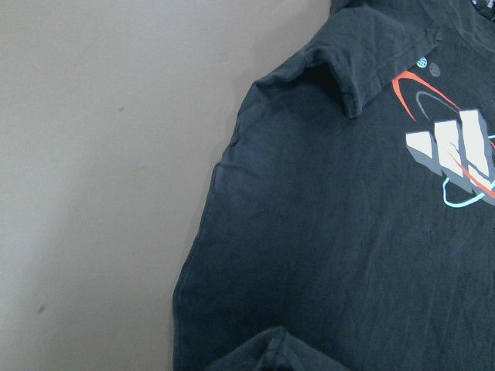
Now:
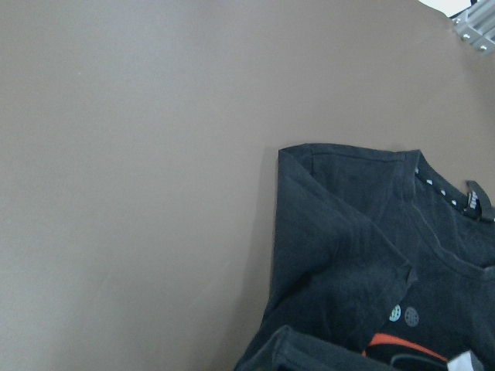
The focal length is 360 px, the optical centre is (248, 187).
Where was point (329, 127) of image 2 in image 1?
out of view
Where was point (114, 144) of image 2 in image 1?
out of view
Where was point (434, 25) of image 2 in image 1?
out of view
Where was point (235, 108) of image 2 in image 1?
out of view
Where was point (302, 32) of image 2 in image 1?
out of view
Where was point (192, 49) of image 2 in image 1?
out of view
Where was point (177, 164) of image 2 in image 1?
out of view
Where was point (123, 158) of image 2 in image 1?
out of view
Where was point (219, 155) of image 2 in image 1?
out of view
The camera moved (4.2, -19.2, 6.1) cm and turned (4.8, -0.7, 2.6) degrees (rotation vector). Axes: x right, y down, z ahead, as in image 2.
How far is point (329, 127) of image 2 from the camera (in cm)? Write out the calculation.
Match in image 1: out of view, so can't triangulate
Depth ≈ 38.9 cm
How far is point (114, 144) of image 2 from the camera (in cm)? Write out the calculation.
Match in image 1: out of view, so can't triangulate
Depth ≈ 30.5 cm
